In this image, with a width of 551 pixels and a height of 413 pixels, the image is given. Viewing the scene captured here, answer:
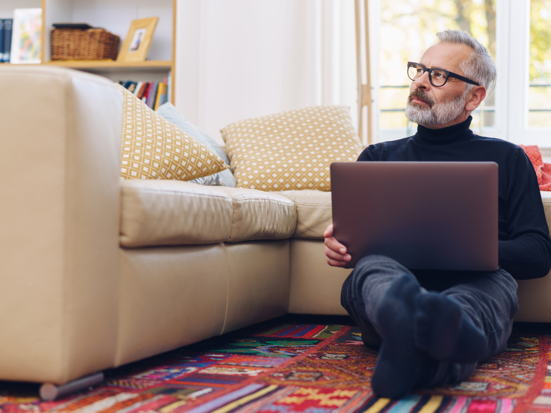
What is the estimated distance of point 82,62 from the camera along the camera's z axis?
326cm

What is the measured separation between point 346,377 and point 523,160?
0.68m

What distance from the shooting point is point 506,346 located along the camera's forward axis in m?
1.39

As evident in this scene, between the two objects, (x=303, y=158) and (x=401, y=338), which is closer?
(x=401, y=338)

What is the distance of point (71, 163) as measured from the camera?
3.04 feet

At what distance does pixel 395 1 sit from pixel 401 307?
9.50 ft

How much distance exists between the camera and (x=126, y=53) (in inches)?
130

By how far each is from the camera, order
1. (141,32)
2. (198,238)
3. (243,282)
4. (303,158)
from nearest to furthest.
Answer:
1. (198,238)
2. (243,282)
3. (303,158)
4. (141,32)

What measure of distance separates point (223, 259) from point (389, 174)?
1.49ft

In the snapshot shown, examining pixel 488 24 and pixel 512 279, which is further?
pixel 488 24

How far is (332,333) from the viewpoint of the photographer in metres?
1.63

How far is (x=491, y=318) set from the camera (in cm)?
110

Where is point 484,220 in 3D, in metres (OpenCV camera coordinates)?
(0.37, 0.02, 1.09)

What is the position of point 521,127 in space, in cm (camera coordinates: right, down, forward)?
(132, -42, 332)

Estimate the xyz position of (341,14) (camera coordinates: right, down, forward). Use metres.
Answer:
(0.35, -1.02, 3.29)

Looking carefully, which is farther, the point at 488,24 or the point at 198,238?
the point at 488,24

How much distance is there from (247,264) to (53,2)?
8.02 ft

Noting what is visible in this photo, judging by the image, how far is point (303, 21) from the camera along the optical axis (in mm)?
3268

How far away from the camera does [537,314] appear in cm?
164

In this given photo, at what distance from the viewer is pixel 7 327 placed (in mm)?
924

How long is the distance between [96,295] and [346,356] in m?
0.58

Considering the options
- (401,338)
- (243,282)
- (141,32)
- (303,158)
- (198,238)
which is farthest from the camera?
(141,32)

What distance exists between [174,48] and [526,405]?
8.99 ft
